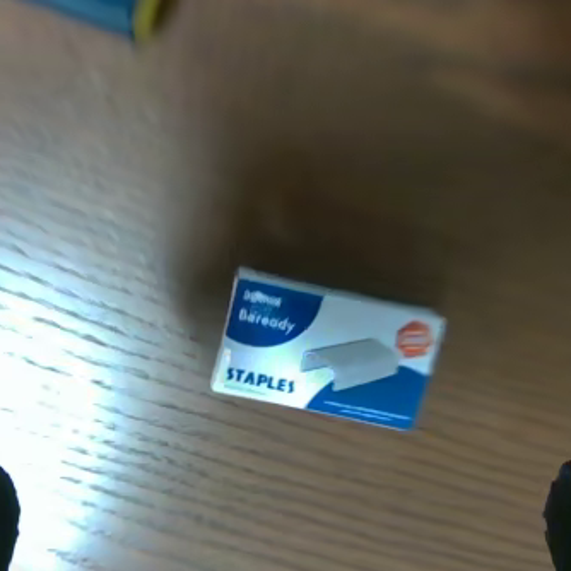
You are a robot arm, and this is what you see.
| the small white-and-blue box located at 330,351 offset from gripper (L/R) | Right by 1.4 centimetres. |
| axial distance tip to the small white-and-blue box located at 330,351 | 4.4 centimetres. |
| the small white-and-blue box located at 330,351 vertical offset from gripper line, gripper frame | Up by 0.6 centimetres. |
